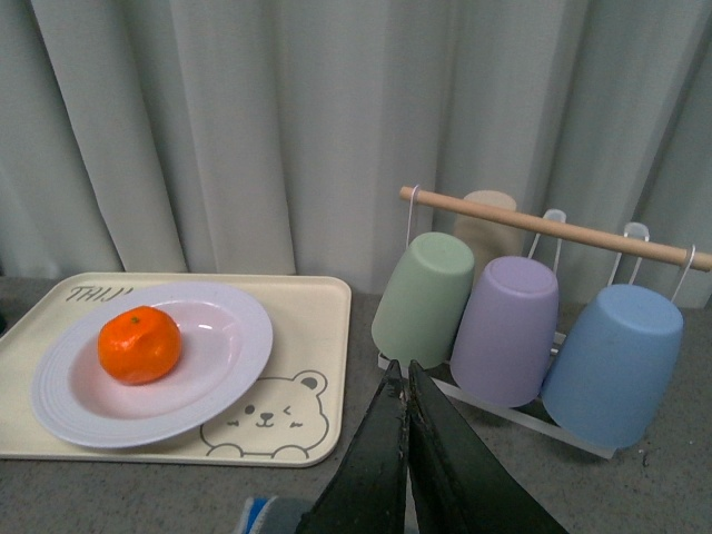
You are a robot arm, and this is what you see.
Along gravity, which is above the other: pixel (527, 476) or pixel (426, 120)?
pixel (426, 120)
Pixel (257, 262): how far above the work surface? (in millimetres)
about 39 millimeters
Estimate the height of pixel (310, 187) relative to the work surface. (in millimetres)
about 142 millimeters
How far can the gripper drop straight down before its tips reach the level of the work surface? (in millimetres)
about 266 millimeters
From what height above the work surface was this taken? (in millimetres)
about 338 millimeters
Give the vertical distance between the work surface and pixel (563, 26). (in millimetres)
about 316 millimeters
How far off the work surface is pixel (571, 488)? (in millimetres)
about 0 millimeters
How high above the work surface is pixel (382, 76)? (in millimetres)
about 271 millimeters
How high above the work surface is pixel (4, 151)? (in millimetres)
about 188 millimeters
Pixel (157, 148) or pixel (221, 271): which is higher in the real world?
pixel (157, 148)
